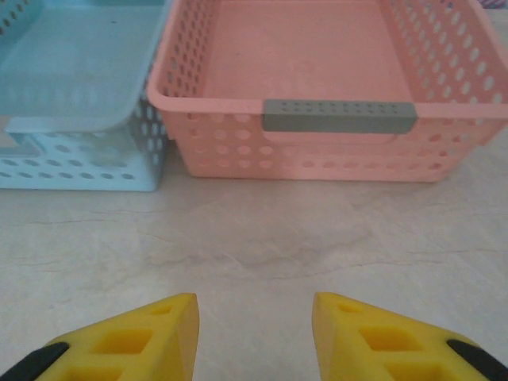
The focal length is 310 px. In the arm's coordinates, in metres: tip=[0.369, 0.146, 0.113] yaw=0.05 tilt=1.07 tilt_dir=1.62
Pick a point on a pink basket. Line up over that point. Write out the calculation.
Pink basket: at (340, 118)
Spot straight below the gripper: (256, 355)
Gap right in the image ≈ 0.046 m
Gap up in the image ≈ 0.099 m
Image right, in the arm's axes = (cos(yaw), sin(yaw)) = (cos(0.05), sin(0.05)) = (0.999, 0.050)
Image up, in the arm's axes = (-sin(yaw), cos(yaw)) = (-0.050, 0.999)
Move = gap right × image right + gap up × image up = 0.046 × (0.999, 0.050) + 0.099 × (-0.050, 0.999) = (0.041, 0.101) m
Goal = tip + move = (0.369, 0.146) + (0.041, 0.101) = (0.410, 0.247) m
Distance to move = √(0.041² + 0.101²) = 0.109 m
Lined up to begin with (within 0.02 m)? 0.109 ≥ 0.02, so no
